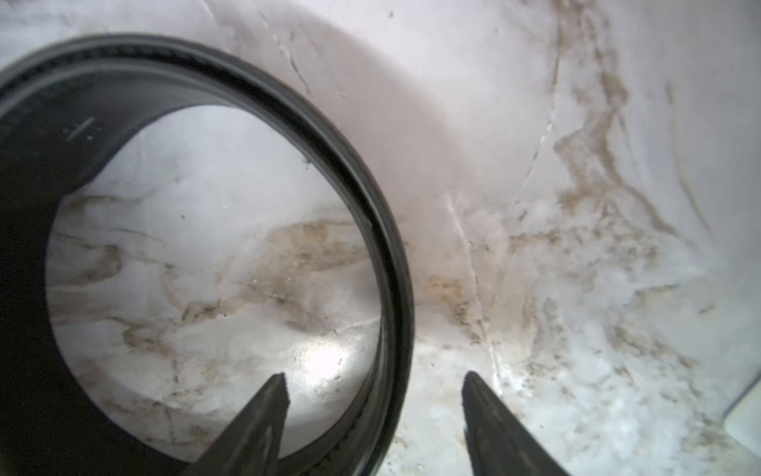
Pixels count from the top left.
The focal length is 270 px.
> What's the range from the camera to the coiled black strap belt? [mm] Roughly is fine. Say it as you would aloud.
Eighty-six millimetres
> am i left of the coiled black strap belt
No
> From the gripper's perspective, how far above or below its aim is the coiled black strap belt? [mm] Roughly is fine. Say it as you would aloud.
Eighty-nine millimetres up
